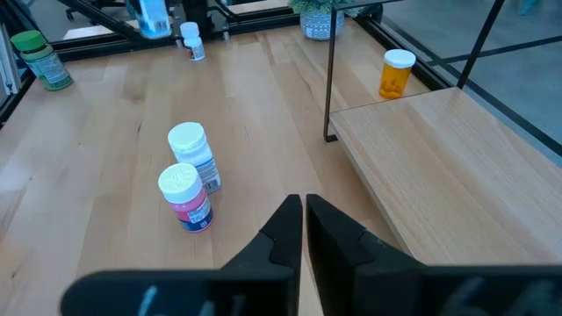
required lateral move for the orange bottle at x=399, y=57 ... Right
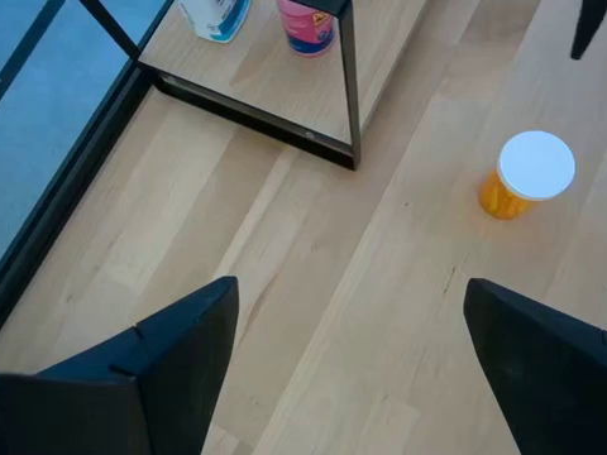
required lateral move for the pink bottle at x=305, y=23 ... Left
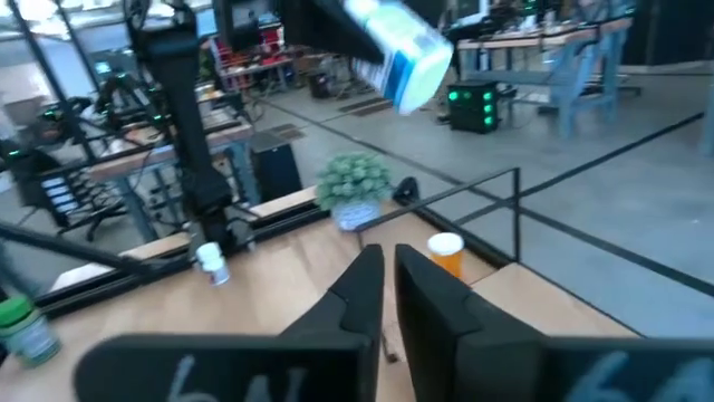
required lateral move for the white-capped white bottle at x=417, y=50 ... Right
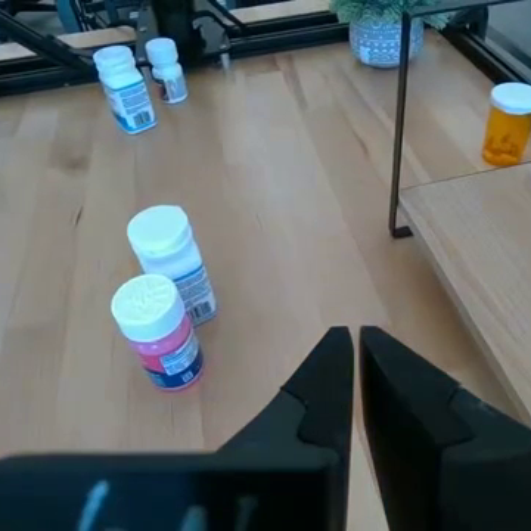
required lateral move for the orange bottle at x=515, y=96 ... Right
